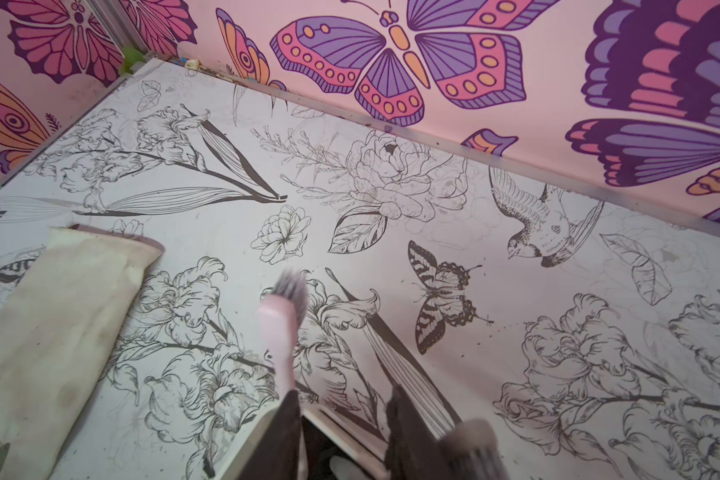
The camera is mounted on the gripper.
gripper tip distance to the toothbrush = 4 centimeters.
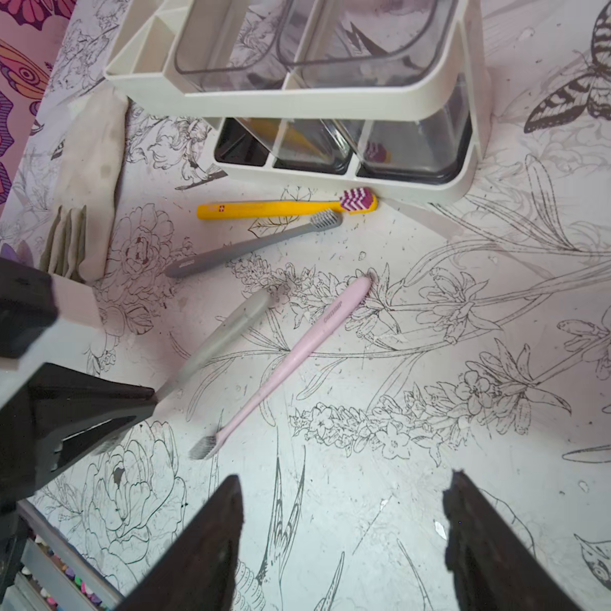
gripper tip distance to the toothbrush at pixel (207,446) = 21 centimeters.
